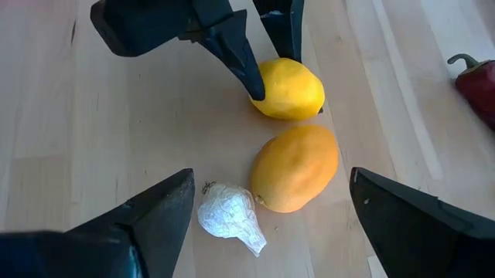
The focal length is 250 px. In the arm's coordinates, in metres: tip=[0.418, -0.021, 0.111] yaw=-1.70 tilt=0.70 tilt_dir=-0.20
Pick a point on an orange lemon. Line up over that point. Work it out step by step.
Orange lemon: at (295, 167)
Spot straight below the gripper: (254, 199)
Error right in the image ~ 0.027 m
Error up in the image ~ 0.020 m
Image right, in the arm's axes = (cos(yaw), sin(yaw)) = (cos(-1.70), sin(-1.70)) = (-0.129, -0.992)
Image up, in the arm's axes = (-sin(yaw), cos(yaw)) = (0.992, -0.129)
Move = error right * image right + error up * image up = 0.027 * (-0.129, -0.992) + 0.020 * (0.992, -0.129) = (0.016, -0.029) m
Target = tip + move = (0.418, -0.021) + (0.016, -0.029) = (0.434, -0.050) m
Distance to move = sqrt(0.016**2 + (-0.029)**2) = 0.033 m
Lined up already (within 0.02 m)? 0.033 >= 0.02, so no
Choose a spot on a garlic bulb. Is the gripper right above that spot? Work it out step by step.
Garlic bulb: at (230, 216)
Spot straight below the gripper: (254, 199)
Error right in the image ~ -0.017 m
Error up in the image ~ -0.011 m
Image right, in the arm's axes = (cos(yaw), sin(yaw)) = (cos(-1.70), sin(-1.70)) = (-0.129, -0.992)
Image up, in the arm's axes = (-sin(yaw), cos(yaw)) = (0.992, -0.129)
Move = error right * image right + error up * image up = -0.017 * (-0.129, -0.992) + (-0.011) * (0.992, -0.129) = (-0.009, 0.018) m
Target = tip + move = (0.418, -0.021) + (-0.009, 0.018) = (0.409, -0.003) m
Distance to move = sqrt((-0.009)**2 + 0.018**2) = 0.02012 m
Lined up (within 0.02 m)? 0.02012 >= 0.02, so no
